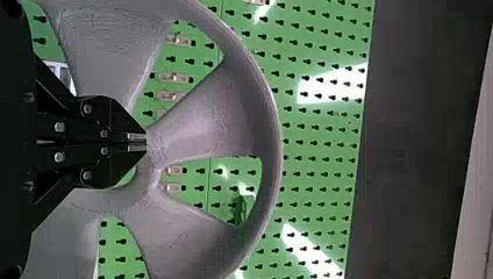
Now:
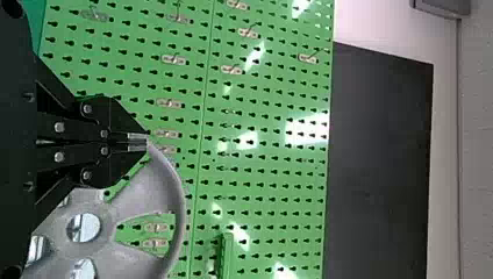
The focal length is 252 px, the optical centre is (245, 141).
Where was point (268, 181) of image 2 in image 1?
[293, 137]
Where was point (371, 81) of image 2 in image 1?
[418, 20]
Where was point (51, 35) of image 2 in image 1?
out of view
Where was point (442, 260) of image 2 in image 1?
[473, 226]
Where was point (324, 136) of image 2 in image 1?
[361, 85]
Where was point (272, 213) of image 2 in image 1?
[297, 173]
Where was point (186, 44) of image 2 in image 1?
out of view
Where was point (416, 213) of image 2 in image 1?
[453, 176]
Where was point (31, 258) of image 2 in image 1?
hidden
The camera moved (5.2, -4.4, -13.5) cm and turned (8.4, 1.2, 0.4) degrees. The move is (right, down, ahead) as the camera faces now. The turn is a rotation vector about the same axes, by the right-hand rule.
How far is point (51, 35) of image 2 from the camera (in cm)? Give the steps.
In image 1: out of view, so can't triangulate
Estimated depth ≈ 74.3 cm
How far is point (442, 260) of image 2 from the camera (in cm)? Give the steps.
In image 1: (473, 226)
Lens distortion: small
Corrected for the turn = (473, 226) rotated by (-8.4, -1.2, -0.4) degrees = (478, 266)
Disparity in x = 478 - 442 = 36 px
Pixels from centre = 478 - 245 = 233 px
Depth = (focal length · move right - pixels from centre · move ahead) / disparity = (252 · 5.2 - 233 · (-13.5)) / 36 = (1310.4 - (-3145.5)) / 36 = 4455.9 / 36 = 123.8 cm
